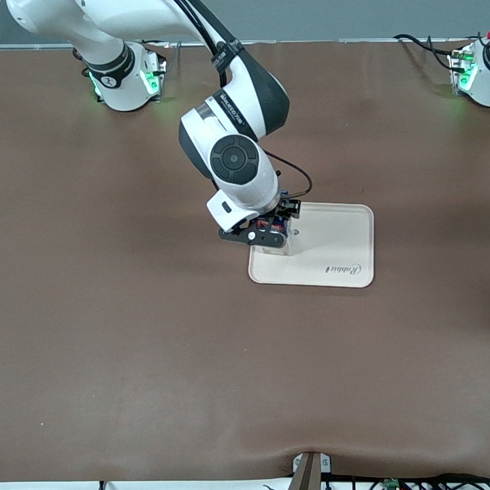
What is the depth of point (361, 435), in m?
0.966
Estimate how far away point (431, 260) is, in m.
1.106
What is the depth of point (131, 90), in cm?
123.3
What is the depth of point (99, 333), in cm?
106.7
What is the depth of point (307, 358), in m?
1.034
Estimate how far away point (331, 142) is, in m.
1.231
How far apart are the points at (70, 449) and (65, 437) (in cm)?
2.8
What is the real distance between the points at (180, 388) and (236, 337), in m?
0.166
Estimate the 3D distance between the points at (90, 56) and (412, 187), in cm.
86.7
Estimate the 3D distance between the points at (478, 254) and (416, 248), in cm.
15.5
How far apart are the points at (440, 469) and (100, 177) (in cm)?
110.2
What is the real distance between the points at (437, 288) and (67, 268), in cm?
92.0
